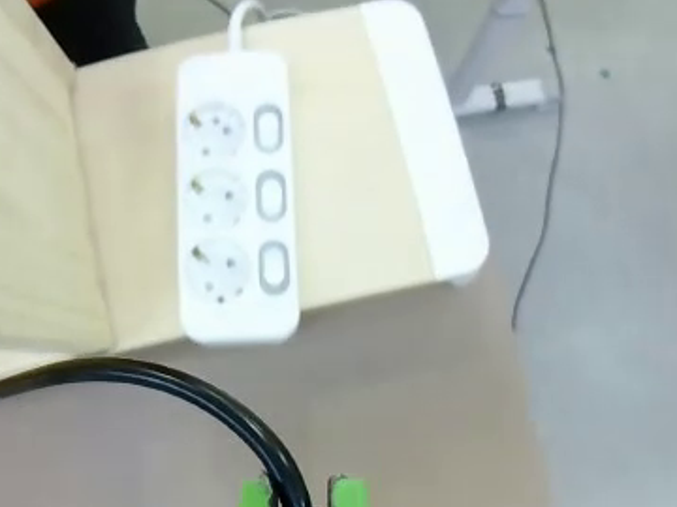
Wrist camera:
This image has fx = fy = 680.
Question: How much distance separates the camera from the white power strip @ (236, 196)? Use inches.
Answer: ~15.3 inches

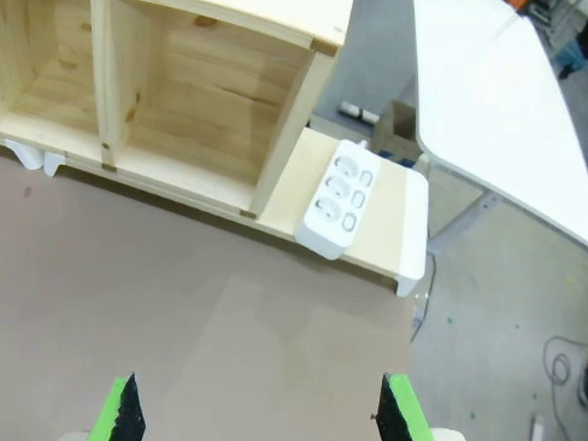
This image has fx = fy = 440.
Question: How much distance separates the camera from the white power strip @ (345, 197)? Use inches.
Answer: ~22.1 inches

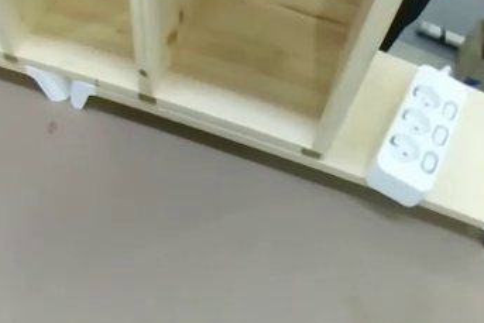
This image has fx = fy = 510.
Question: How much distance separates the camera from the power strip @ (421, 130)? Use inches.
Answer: ~22.1 inches

